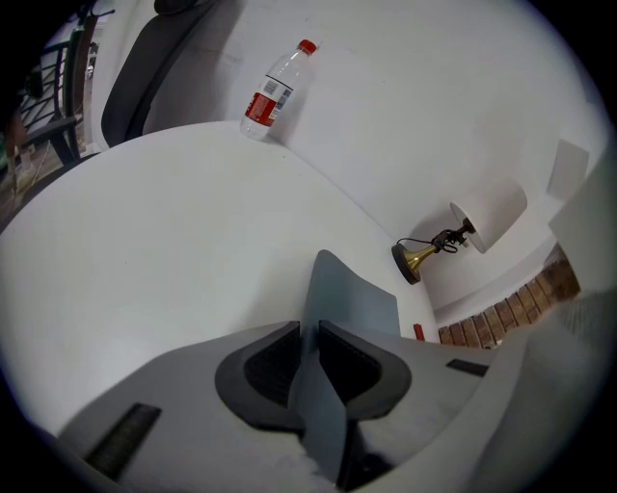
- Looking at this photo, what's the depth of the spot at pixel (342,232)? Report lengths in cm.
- Around 26.0 centimetres.
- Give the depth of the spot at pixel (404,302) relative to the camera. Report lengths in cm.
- 27.2 centimetres or so.
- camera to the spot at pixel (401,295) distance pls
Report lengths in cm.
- Its depth is about 28.1 centimetres.
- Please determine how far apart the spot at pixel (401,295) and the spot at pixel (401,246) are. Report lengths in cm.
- Straight line: 18.8 centimetres.
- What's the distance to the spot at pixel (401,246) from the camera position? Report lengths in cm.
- Looks like 41.0 centimetres.
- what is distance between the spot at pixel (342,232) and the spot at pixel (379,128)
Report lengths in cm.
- I get 28.6 centimetres.
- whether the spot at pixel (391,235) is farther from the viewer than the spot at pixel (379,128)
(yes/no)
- Yes.
